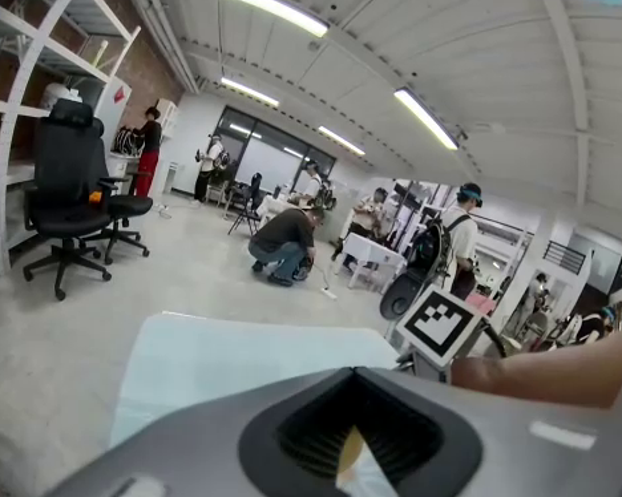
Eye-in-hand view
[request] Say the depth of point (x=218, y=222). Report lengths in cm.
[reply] The depth is 368.2 cm.
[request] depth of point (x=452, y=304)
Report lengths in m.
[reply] Depth: 0.159 m.
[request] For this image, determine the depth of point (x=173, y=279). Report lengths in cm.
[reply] I'd say 155.2 cm.
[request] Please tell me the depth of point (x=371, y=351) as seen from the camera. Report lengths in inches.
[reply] Approximately 19.2 in.
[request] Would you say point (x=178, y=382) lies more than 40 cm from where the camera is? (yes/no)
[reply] no
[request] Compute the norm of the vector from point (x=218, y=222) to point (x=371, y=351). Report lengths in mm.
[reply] roughly 3790 mm
